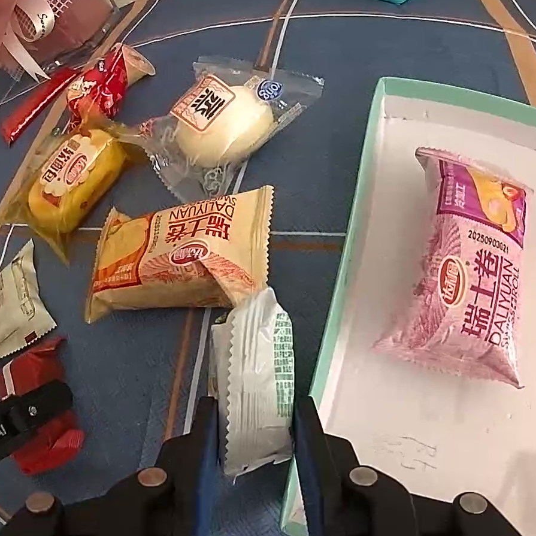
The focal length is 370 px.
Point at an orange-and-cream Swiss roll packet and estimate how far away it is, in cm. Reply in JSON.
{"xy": [194, 255], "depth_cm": 15.5}
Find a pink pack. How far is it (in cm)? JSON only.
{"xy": [457, 325], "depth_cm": 12.1}
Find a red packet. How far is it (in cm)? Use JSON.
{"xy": [58, 441], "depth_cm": 17.1}
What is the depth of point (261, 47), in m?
0.243
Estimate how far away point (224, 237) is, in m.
0.157
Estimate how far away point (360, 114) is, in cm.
20.0
